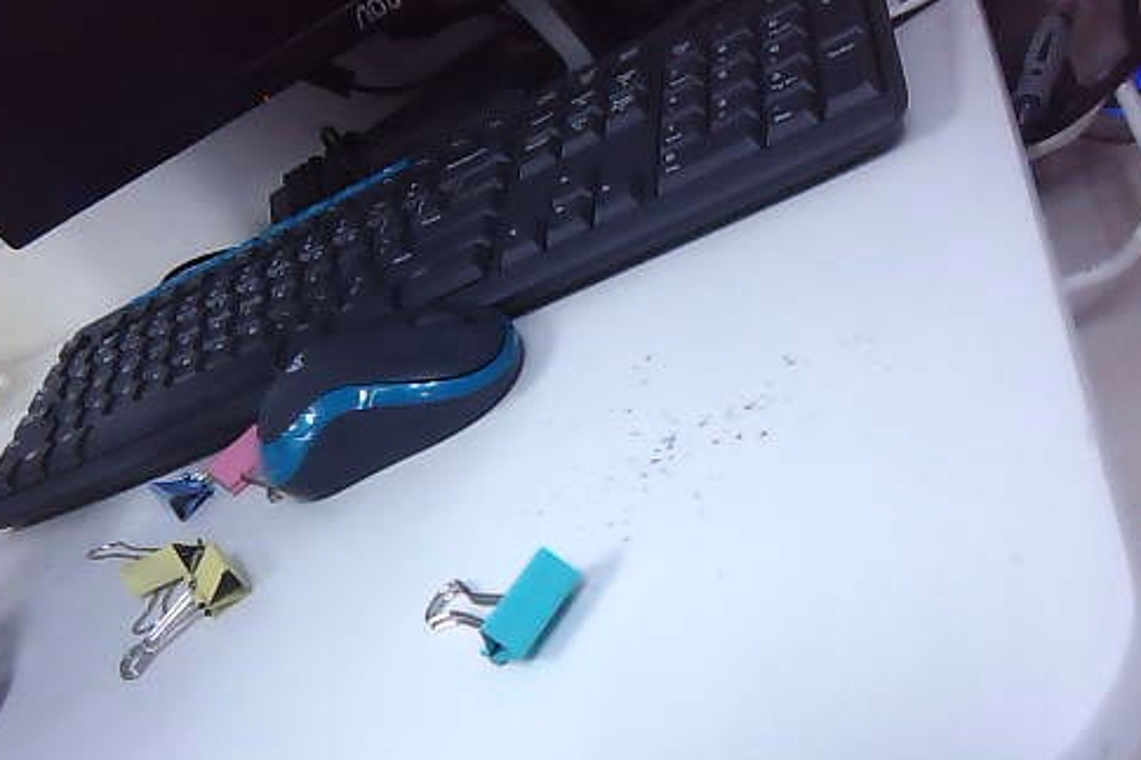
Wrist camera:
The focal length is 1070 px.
What's the minimum gripper opening that fits around the blue mouse?
A) 0.024 metres B) 0.046 metres
B
Looking at this picture, how long is the blue mouse?
A) 0.493 metres B) 0.161 metres C) 0.282 metres D) 0.092 metres
D
Depth of the teal clip at (542, 589) from the viewer?
A) 0.247 metres B) 0.513 metres
A
distance camera the keyboard
A) 0.178 metres B) 0.721 metres C) 0.358 metres
C
